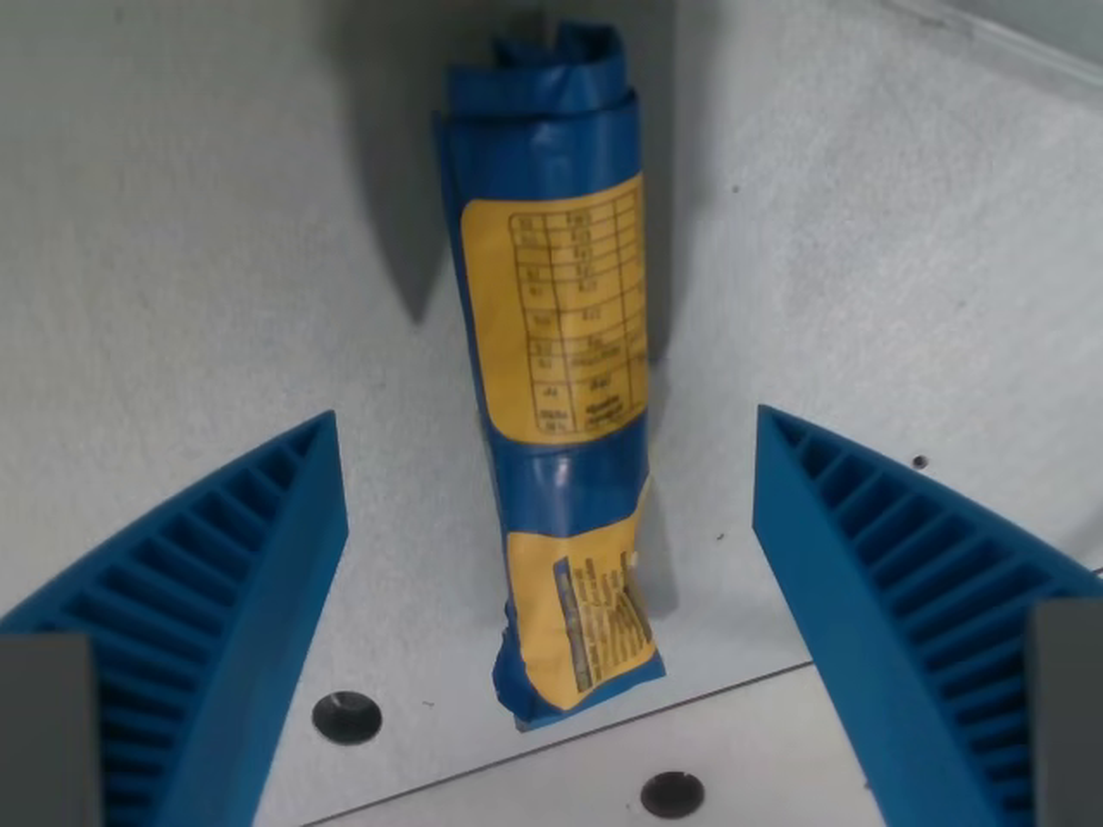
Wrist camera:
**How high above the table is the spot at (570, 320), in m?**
Approximately 0.034 m

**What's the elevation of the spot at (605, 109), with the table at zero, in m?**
Approximately 0.032 m

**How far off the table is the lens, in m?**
Approximately 0.213 m

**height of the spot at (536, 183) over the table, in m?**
Approximately 0.033 m

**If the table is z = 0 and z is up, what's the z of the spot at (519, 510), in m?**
Approximately 0.027 m

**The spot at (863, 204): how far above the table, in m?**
Approximately 0.000 m

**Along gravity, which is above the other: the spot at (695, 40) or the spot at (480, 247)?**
The spot at (480, 247)

